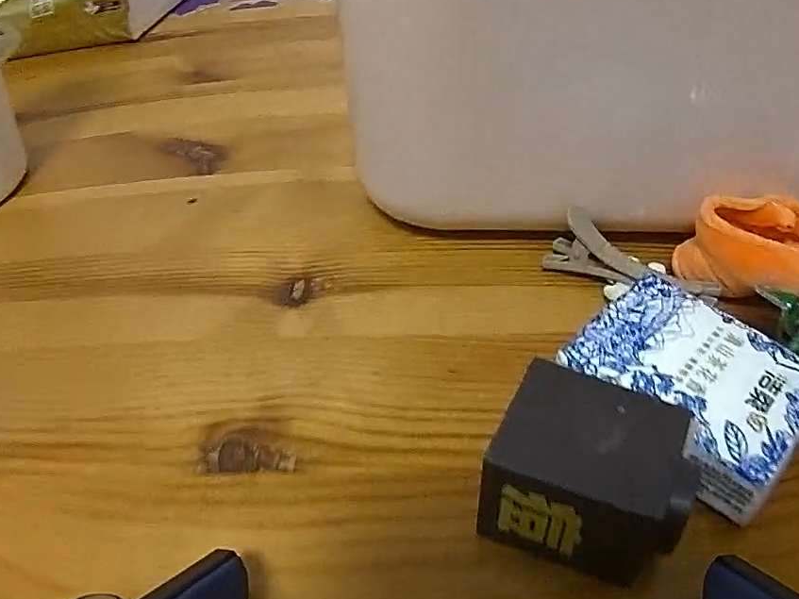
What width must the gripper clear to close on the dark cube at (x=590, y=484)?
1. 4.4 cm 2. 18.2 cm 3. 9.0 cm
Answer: 1
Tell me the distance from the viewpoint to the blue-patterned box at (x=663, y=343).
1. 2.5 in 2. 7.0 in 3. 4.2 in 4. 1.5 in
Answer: 2
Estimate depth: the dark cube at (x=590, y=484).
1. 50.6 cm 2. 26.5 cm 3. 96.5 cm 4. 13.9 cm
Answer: 4
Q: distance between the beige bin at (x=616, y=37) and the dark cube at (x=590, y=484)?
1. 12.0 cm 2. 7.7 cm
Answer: 1
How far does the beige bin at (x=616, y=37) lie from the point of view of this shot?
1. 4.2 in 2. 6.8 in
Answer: 2
